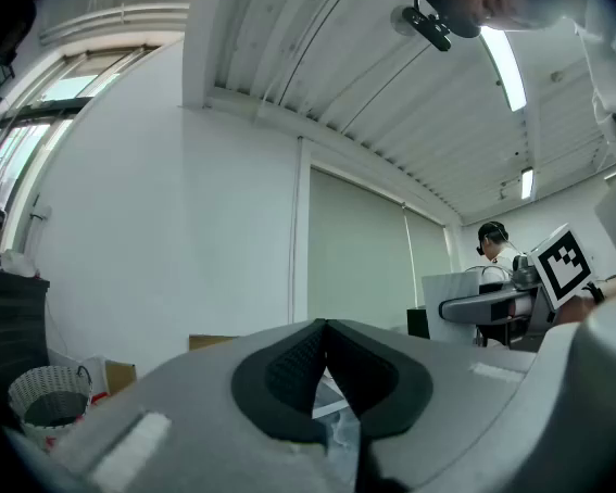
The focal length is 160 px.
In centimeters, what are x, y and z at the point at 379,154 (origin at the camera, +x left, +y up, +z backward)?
(-93.1, 121.2, -185.6)

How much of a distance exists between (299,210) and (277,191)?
227 millimetres

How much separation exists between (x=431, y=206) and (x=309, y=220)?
8.220 ft

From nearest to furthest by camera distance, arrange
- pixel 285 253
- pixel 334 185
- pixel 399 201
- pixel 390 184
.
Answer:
1. pixel 285 253
2. pixel 334 185
3. pixel 390 184
4. pixel 399 201

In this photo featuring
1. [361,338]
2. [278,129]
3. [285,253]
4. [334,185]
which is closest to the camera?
[361,338]

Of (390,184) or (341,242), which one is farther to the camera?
(390,184)

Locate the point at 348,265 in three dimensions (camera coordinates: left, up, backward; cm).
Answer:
(-39.7, -19.1, -158.9)

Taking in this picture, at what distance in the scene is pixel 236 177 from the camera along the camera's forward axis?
1.111 m

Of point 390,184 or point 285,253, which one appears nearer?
point 285,253

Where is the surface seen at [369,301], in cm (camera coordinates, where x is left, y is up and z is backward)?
(-64.0, -58.0, -160.0)

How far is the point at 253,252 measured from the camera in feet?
3.445

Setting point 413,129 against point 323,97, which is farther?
point 413,129

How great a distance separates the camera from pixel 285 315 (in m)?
1.035

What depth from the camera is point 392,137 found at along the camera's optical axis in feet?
5.146

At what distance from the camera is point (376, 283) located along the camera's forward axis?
5.568ft

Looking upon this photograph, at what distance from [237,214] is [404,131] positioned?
77.89 inches

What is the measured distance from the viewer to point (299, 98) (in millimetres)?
1249

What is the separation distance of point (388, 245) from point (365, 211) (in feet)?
1.764

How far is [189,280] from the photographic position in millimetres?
838

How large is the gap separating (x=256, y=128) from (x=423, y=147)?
198.5cm

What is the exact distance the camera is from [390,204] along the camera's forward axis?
86.77 inches

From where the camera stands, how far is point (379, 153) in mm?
1838

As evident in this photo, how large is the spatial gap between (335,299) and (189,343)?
1.137 meters
